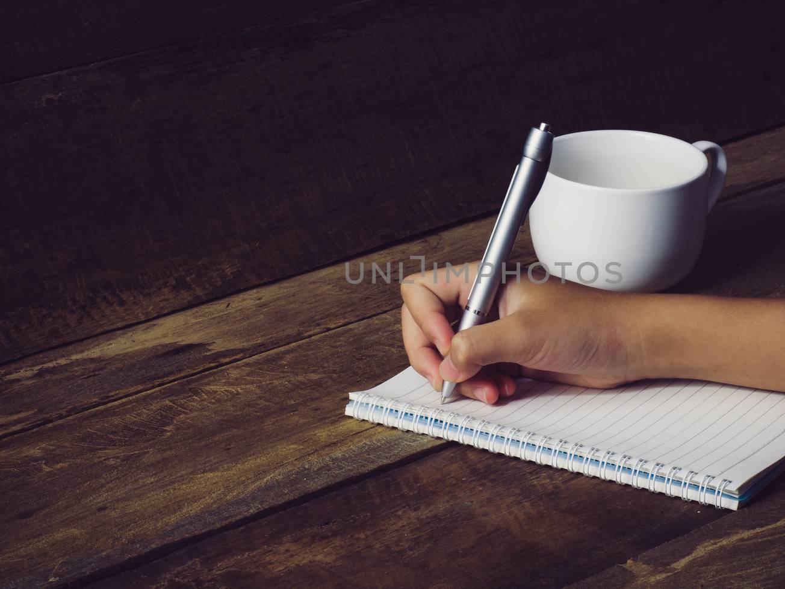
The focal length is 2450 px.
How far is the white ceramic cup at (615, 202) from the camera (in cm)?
125.7
